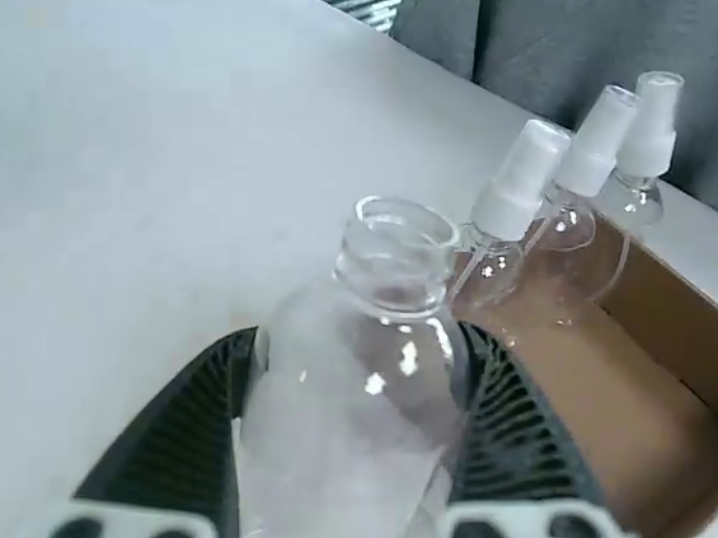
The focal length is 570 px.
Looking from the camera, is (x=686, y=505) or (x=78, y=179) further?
(x=78, y=179)

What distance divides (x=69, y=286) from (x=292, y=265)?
13.0cm

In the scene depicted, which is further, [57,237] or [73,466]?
[57,237]

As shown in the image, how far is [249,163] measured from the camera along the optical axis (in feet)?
1.438

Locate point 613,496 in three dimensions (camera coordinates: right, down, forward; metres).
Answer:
(0.123, 0.110, 0.277)

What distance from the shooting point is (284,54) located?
57.0cm

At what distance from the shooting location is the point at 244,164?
436 mm

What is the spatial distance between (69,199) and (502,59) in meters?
0.371

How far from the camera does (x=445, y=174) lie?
18.08 inches

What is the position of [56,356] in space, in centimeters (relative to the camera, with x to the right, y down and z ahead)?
(-15.7, 4.6, 30.0)

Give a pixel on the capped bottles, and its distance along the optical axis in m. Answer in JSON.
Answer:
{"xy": [569, 196], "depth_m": 0.257}

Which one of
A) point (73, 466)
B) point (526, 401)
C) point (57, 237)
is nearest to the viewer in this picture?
point (526, 401)

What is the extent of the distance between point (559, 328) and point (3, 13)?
0.585 metres

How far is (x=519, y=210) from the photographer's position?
0.690 feet

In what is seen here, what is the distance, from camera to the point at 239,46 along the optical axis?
569 mm

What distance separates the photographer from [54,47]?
0.524 m

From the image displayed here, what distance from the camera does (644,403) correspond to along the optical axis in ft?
1.031

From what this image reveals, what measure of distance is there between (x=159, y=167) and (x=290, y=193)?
98mm
